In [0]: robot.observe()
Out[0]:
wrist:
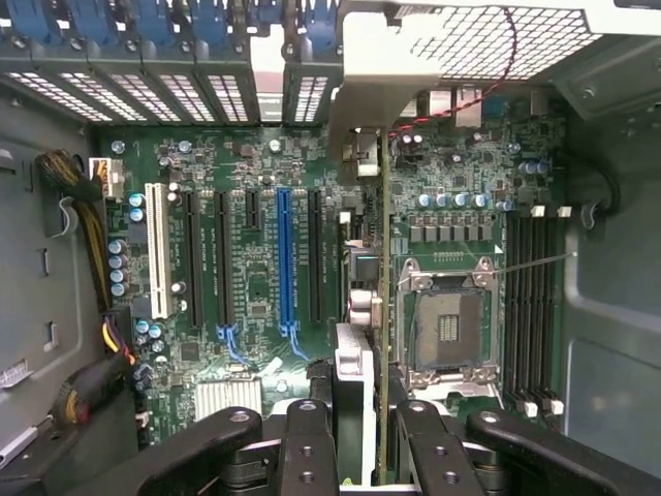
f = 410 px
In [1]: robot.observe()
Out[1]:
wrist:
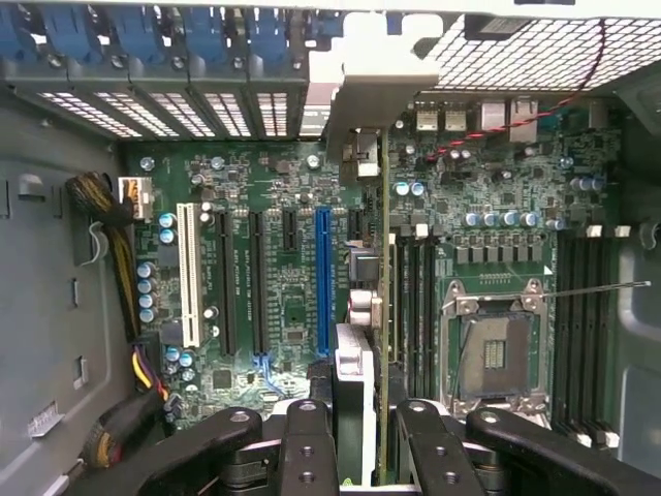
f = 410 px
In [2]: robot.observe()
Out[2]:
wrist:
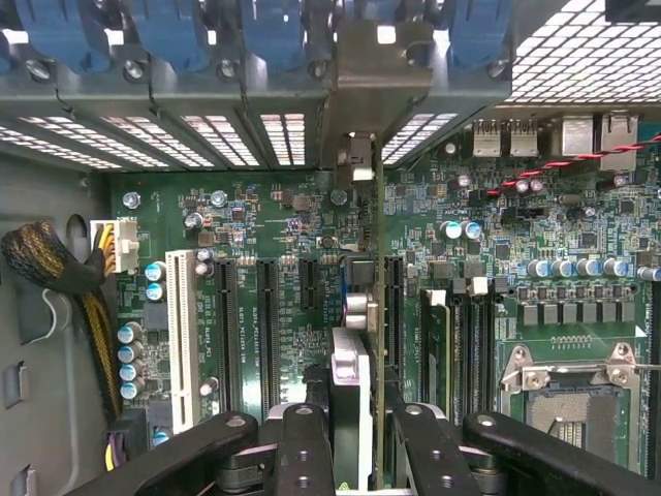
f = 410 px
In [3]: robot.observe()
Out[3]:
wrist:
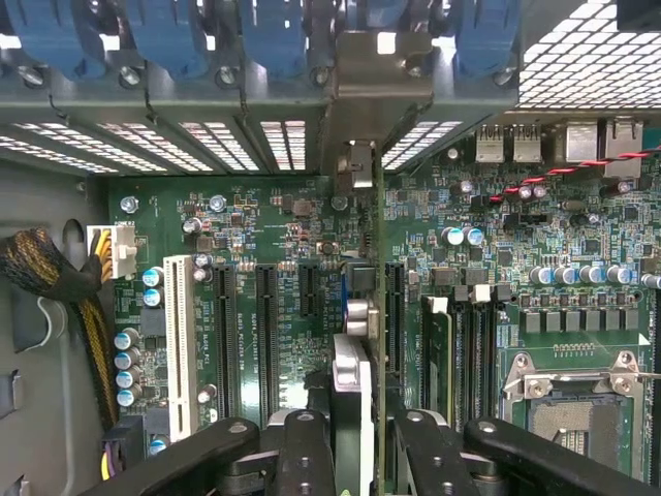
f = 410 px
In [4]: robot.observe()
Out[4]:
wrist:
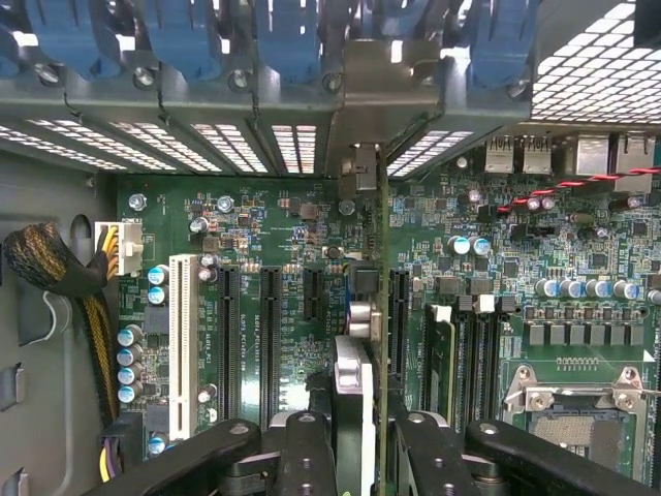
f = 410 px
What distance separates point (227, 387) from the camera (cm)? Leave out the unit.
19.8

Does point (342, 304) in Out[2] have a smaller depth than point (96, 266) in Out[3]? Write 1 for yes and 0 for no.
0

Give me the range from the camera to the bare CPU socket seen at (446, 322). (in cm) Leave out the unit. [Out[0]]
29.4

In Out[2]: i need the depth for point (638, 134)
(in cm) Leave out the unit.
19.7

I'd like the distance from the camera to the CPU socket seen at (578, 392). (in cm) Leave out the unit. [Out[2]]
21.0

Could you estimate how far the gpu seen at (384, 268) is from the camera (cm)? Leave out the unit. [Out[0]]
13.2

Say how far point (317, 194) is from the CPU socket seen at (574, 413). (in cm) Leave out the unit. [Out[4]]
17.1

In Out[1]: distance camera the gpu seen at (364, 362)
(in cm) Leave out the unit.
12.8

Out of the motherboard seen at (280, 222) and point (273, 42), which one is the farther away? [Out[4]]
motherboard seen at (280, 222)

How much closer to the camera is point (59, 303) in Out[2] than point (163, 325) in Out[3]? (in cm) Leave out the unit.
3.8

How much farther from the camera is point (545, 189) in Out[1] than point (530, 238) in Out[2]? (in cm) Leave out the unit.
6.4

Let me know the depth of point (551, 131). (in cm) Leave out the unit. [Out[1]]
26.7

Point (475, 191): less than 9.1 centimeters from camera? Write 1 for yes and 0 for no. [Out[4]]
0

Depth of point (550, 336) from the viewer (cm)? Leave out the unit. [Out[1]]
28.0

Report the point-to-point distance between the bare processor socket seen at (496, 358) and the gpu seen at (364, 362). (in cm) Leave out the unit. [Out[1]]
18.4

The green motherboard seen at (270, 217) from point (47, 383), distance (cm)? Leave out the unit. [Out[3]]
11.4

